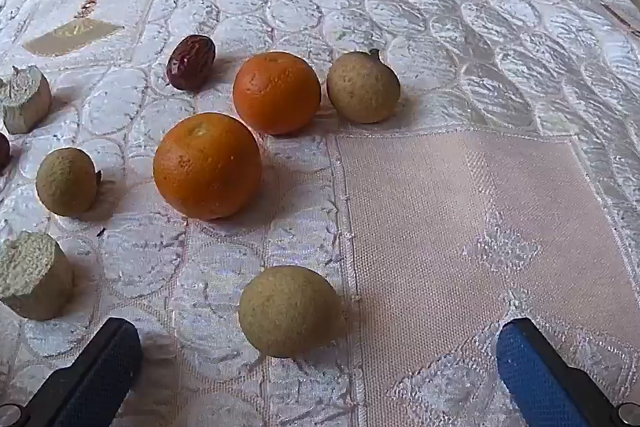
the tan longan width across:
26 mm.
